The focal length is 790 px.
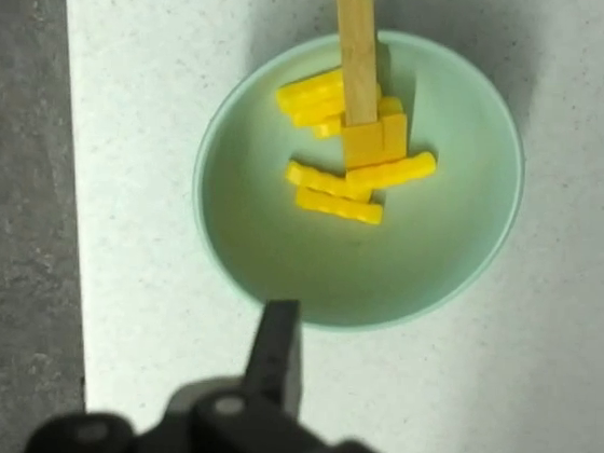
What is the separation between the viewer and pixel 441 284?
1.445ft

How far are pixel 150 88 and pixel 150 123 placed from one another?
0.019 meters

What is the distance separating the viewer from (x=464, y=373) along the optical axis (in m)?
0.551

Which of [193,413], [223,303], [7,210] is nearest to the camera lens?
[193,413]

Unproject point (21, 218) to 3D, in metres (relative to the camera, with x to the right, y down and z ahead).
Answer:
(-0.472, -0.014, 1.373)

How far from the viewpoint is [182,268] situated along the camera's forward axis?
0.478 meters

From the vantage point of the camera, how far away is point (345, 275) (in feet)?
1.498

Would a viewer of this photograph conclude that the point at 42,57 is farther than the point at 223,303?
Yes

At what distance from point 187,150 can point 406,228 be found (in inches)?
5.25

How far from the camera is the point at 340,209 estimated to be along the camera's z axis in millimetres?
446

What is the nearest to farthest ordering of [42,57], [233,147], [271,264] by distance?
[233,147]
[271,264]
[42,57]

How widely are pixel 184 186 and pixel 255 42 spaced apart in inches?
3.60

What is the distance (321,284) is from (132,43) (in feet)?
0.543

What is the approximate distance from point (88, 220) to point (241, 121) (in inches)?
4.78

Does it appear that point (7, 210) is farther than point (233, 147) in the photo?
Yes

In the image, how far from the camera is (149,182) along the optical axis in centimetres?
45.5

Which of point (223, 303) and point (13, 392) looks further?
point (13, 392)

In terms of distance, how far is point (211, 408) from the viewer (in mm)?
115

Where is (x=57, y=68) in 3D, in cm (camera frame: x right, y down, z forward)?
(-37.7, -24.6, 125.7)

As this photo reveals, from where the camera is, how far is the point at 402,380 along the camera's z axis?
0.546 meters

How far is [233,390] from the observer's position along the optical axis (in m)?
0.120

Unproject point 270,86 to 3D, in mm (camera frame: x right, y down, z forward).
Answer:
(-16, -70, 400)

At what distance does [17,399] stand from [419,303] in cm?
128.8
